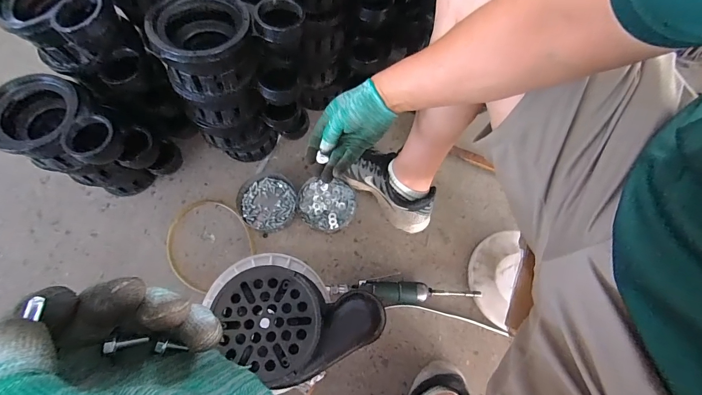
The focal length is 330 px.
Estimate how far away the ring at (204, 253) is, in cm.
73.5
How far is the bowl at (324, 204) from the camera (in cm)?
75.7
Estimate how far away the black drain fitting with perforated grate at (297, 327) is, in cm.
43.0
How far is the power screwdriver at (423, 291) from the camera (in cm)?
68.8
